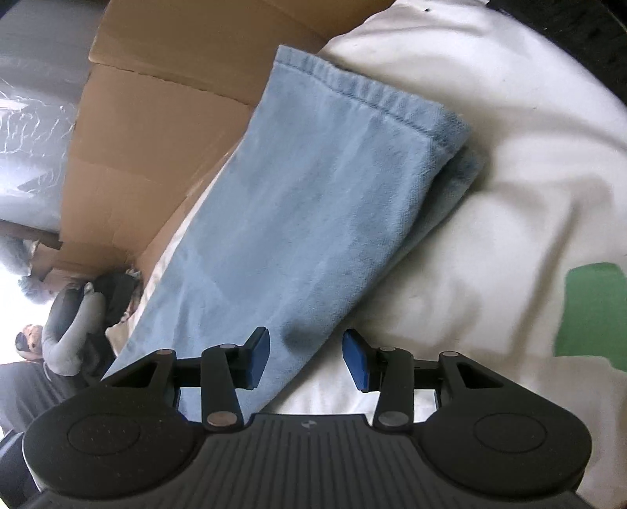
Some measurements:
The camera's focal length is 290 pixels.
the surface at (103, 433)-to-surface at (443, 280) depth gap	8.1cm
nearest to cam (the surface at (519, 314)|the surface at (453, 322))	The surface at (519, 314)
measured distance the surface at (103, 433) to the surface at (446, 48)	22.3cm
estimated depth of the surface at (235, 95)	27.1cm
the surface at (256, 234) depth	22.5cm
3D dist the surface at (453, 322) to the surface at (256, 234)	15.9cm
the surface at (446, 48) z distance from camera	12.1cm
